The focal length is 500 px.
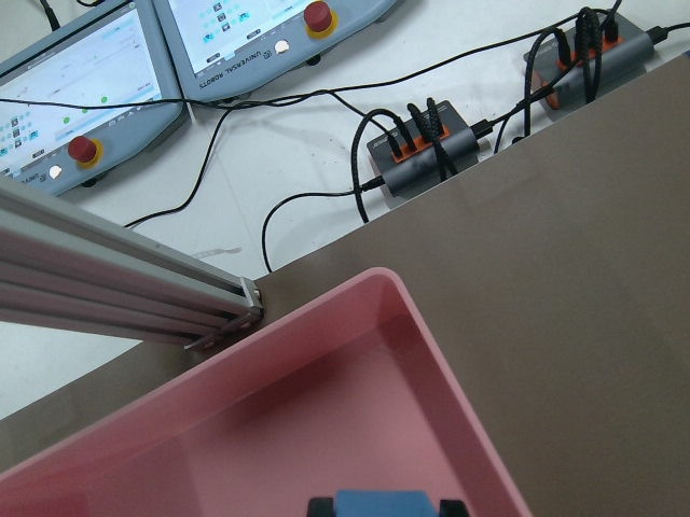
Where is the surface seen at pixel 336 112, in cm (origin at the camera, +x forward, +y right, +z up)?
(55.3, -1.1, 16.0)

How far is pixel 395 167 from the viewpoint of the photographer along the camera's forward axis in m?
0.48

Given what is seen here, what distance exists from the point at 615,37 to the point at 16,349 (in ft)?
2.35

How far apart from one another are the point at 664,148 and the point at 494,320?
0.17 m

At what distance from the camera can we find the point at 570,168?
36.3 cm

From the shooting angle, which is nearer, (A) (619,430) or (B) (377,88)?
(A) (619,430)

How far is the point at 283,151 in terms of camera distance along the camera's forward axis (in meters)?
0.56

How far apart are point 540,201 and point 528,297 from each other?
0.07 m

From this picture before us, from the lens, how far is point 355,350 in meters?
0.37

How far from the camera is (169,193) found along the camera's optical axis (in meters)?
0.59

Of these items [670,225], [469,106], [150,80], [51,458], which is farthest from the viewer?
[150,80]

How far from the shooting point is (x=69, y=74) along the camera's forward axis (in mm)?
642

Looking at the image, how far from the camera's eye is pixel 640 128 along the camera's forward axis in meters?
0.36

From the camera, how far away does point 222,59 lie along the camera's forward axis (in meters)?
0.58

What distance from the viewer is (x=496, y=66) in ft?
1.69

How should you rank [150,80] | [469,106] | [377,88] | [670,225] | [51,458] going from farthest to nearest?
1. [150,80]
2. [377,88]
3. [469,106]
4. [670,225]
5. [51,458]

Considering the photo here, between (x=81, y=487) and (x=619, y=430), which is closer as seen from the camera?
(x=619, y=430)

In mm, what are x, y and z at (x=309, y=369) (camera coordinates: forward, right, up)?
(377, -28, -86)

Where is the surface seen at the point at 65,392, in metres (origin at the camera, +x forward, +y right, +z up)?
(0.432, -0.244, -0.118)

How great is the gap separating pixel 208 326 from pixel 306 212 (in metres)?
0.20

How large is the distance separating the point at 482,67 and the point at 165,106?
1.182 feet

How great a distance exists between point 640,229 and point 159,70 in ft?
1.78

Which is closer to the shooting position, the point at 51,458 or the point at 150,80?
the point at 51,458
